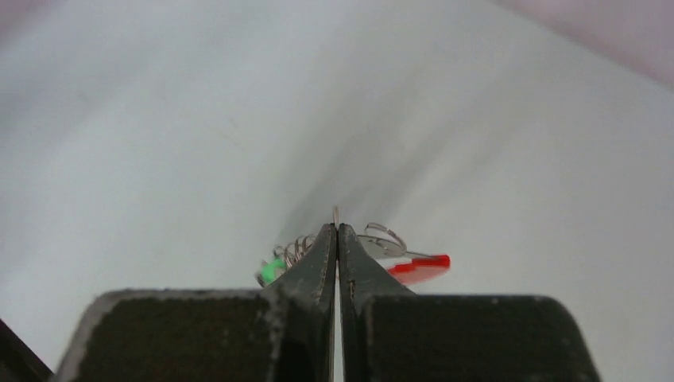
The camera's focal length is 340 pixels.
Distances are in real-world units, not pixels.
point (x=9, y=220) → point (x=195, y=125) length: 10 inches.
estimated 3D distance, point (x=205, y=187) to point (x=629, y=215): 20 inches.
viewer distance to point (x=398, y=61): 18 inches.
